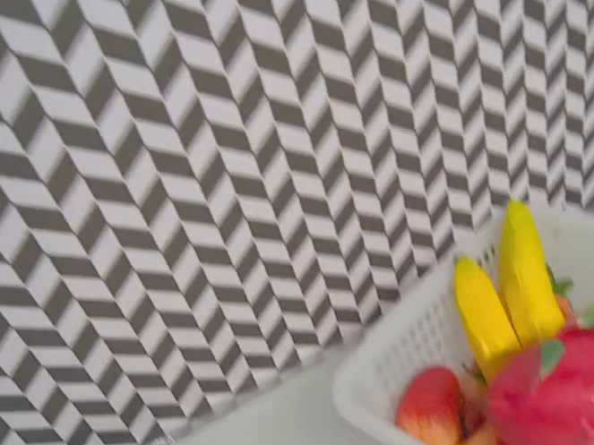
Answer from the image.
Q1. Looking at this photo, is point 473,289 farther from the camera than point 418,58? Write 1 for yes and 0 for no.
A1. 0

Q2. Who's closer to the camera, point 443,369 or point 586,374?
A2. Point 586,374

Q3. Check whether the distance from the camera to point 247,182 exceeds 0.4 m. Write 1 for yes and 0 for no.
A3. 1

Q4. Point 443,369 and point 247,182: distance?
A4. 0.229 m

